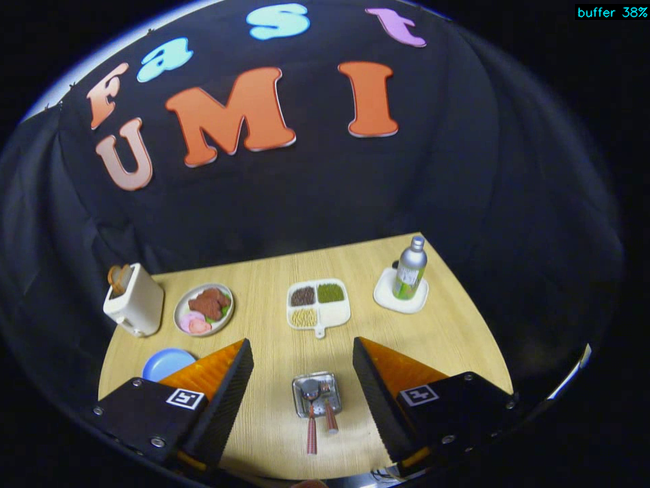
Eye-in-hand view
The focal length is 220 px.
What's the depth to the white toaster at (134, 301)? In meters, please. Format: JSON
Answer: {"answer_m": 0.428}
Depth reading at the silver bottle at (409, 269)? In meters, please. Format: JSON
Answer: {"answer_m": 0.457}
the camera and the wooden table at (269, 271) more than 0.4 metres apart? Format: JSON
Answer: {"answer": true}
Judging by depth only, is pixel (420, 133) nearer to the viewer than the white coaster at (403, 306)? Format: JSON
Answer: {"answer": false}
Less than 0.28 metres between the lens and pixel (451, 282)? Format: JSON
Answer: {"answer": false}
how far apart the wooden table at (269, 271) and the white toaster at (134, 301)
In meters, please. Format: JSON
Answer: {"answer_m": 0.447}
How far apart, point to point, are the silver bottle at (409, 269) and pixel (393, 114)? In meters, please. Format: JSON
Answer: {"answer_m": 0.548}
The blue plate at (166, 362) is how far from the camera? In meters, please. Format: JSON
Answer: {"answer_m": 0.385}
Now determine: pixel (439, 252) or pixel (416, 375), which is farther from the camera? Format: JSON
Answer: {"answer": "pixel (439, 252)"}
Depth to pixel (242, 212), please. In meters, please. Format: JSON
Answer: {"answer_m": 0.739}
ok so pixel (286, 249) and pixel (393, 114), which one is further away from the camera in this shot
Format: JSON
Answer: {"answer": "pixel (286, 249)"}
